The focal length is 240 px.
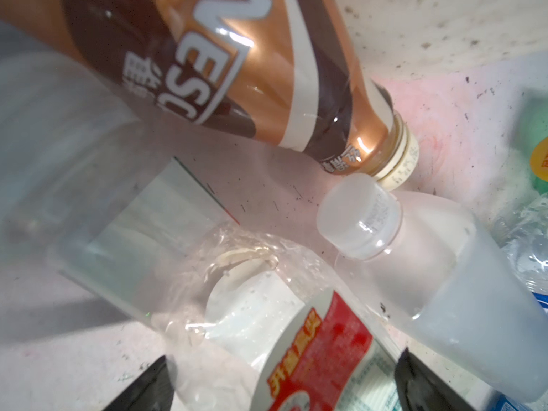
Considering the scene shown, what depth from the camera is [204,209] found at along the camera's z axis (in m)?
0.11

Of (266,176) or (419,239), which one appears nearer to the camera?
(419,239)

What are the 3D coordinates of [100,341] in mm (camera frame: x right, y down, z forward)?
(-76, 56, 104)

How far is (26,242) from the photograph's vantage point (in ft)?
0.30

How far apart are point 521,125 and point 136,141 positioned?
25.0cm

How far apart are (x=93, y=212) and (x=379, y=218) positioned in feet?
0.37

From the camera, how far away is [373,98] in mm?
85

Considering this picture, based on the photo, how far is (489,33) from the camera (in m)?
0.07

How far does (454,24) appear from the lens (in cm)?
7.3

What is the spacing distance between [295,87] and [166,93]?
0.03 metres

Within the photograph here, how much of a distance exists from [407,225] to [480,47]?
0.06 metres

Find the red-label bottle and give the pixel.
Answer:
(302, 344)

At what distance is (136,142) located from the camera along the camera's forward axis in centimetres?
9.8

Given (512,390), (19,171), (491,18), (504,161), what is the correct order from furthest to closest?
(504,161), (512,390), (19,171), (491,18)

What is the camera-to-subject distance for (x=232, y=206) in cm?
11.4

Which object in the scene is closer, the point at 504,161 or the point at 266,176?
the point at 266,176

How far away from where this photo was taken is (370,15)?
0.08 metres

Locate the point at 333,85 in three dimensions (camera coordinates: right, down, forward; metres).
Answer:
(0.017, -0.032, 0.071)
